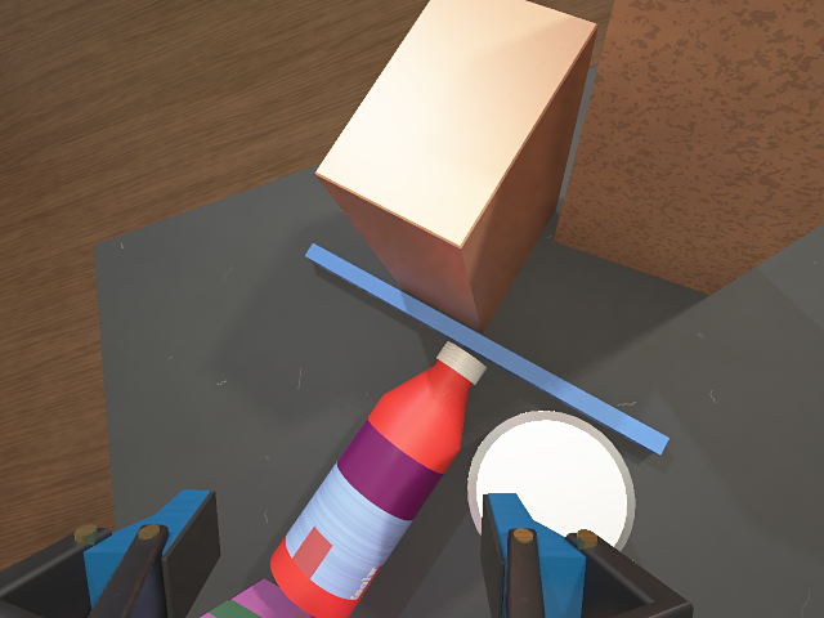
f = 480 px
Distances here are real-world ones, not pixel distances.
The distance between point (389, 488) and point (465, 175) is 177mm.
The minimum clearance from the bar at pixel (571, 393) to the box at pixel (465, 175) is 4mm.
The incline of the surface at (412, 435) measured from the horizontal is 9 deg.
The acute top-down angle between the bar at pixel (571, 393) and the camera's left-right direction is 31 deg.
